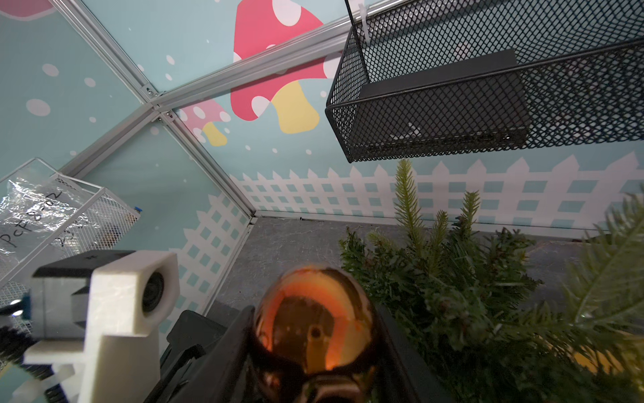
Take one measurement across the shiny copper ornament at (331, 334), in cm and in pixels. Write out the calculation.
Real size ≈ 4.1 cm
Edges: (253, 333), (378, 336)
Apparent size = √((378 - 253)² + (336 - 333)²) = 125 px
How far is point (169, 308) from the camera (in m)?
0.12
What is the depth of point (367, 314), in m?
0.08
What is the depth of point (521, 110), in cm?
17.7
